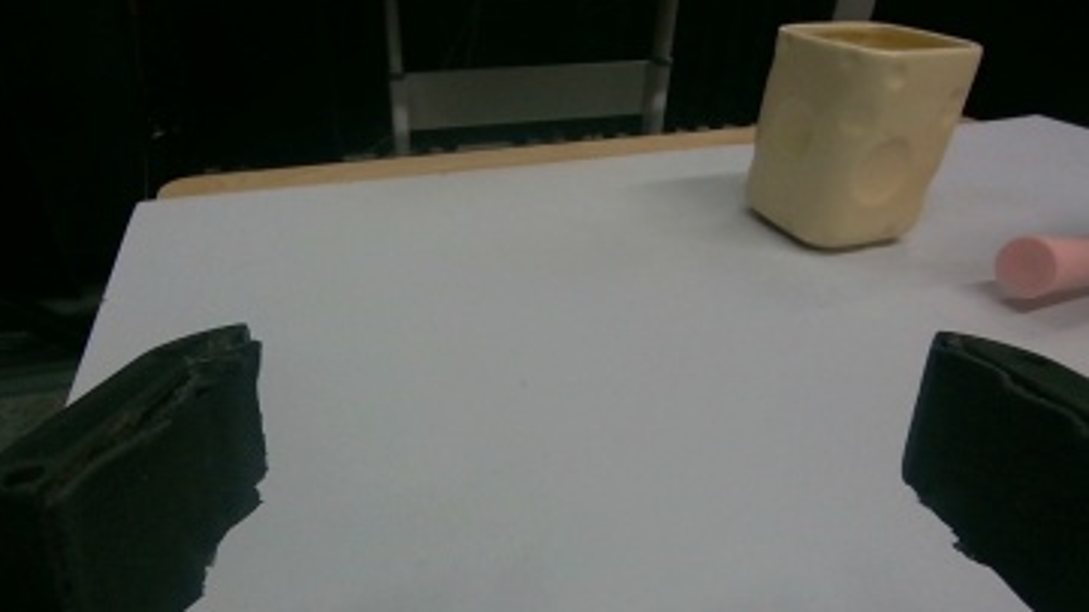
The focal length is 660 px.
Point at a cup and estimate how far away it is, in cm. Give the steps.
Location: (870, 79)
Opposite edges: (762, 111), (941, 156)
Size in the image = sqrt((941 - 762)^2 + (156 - 111)^2) = 185 px
True size ≈ 9.8 cm
Distance from the camera = focal length * true size / size in the image = 660 * 9.8 / 185 = 35.0 cm
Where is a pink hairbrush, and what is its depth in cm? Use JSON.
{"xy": [1048, 263], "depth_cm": 31.2}
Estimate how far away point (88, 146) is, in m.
1.121
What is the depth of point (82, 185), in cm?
114.6
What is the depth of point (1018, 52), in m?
1.142
